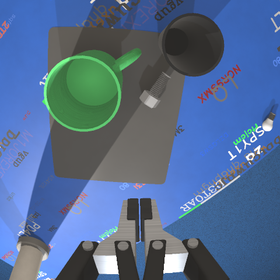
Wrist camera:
**Question:** Tell me the distance from the viewpoint to the bolt at (155, 91).
**Answer:** 30.5 cm.

**Question:** Which is closer: the bulb at (268, 122), the cup at (192, 44)?
**Answer:** The cup.

**Question:** Calculate the distance from the bulb at (268, 122) to the cup at (192, 44).
**Answer:** 19.5 cm.

